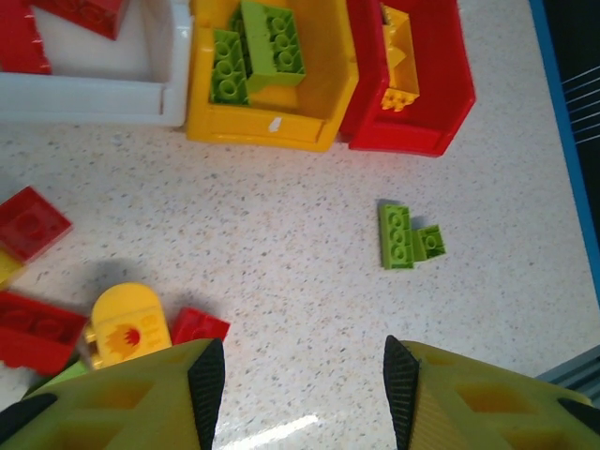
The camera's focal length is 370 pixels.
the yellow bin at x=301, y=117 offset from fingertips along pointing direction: 22.5cm
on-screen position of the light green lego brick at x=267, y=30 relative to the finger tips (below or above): Above
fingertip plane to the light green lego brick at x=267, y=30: 27.0cm
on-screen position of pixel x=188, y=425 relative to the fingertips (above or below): Below
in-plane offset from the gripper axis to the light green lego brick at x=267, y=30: Left by 3.3cm, up by 7.9cm
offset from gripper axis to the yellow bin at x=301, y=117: Left by 0.4cm, up by 1.7cm
